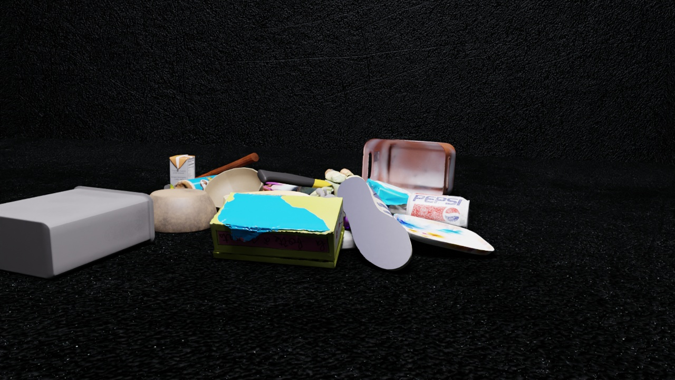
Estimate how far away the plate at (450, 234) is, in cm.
98.4
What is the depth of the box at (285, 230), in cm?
86.7
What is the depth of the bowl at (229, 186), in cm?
121.7
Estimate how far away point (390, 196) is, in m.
1.244
